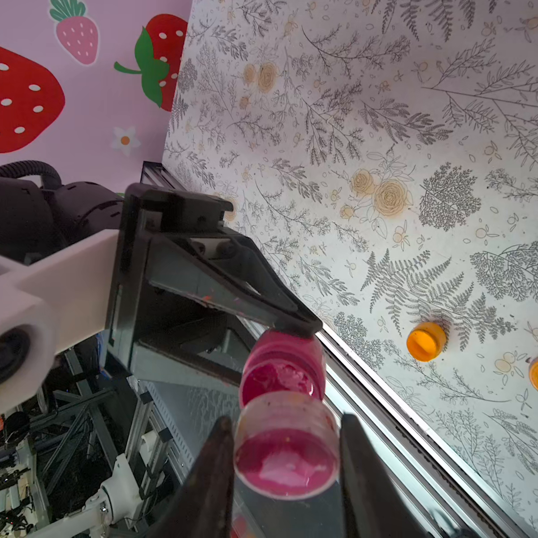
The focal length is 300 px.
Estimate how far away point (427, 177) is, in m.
0.32
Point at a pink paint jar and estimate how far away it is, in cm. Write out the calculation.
Position in the image: (285, 365)
Edges: (243, 370), (323, 362)
Span in pixels = sqrt((323 - 243)**2 + (370 - 362)**2) = 80 px
Physical span ~ 3.0 cm
Distance = focal length * physical span / span in pixels = 300 * 3.0 / 80 = 11.2 cm
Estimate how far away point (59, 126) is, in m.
0.57
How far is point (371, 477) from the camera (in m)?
0.07
